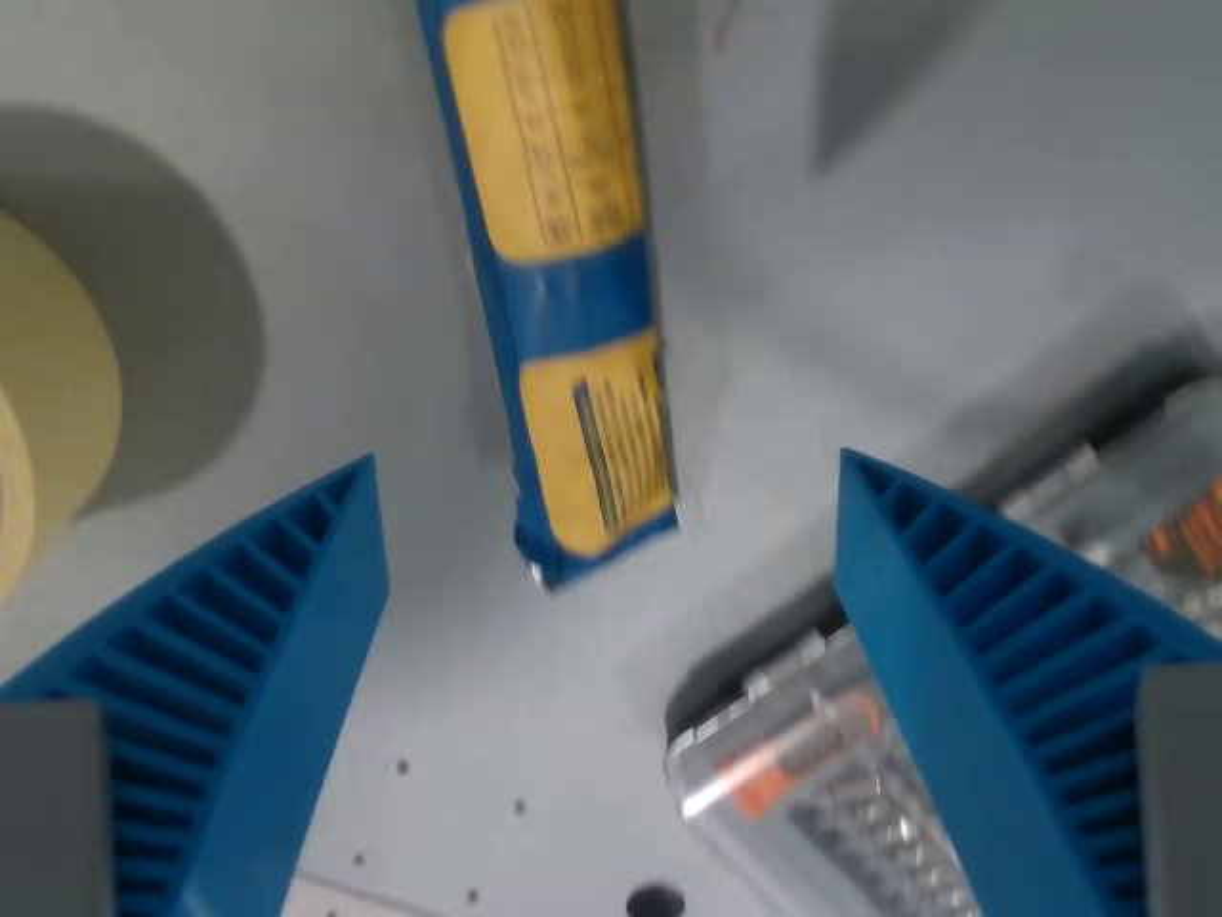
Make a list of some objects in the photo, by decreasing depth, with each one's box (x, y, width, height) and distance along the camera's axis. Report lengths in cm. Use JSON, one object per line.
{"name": "clear plastic case", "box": [668, 380, 554, 537], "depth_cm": 30.9}
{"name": "beige tape roll", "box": [0, 212, 120, 390], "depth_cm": 24.5}
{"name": "blue and yellow packet", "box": [420, 0, 256, 586], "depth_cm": 22.3}

